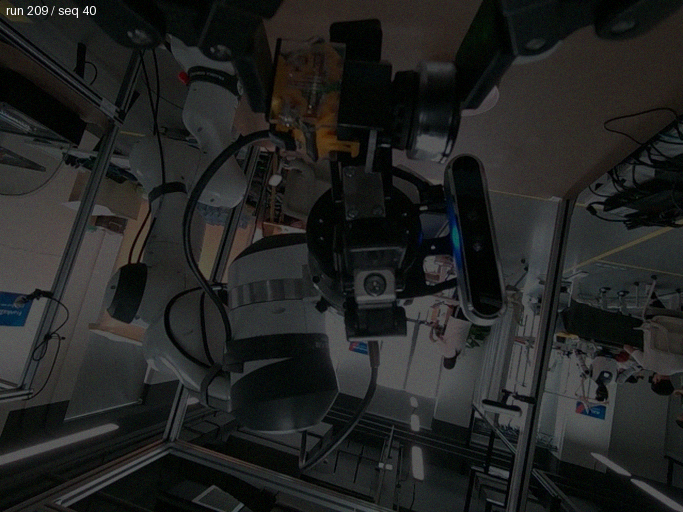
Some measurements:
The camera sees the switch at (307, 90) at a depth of 0.14 m.
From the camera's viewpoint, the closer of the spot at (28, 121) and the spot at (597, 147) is the spot at (597, 147).
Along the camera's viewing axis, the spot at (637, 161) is 1.07 m out.
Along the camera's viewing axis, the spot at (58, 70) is 1.43 m out.
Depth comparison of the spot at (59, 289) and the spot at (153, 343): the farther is the spot at (59, 289).
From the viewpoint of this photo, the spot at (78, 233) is 1.72 m away.
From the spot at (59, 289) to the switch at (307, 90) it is 1.95 m.
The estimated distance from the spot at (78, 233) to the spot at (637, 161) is 1.99 m.
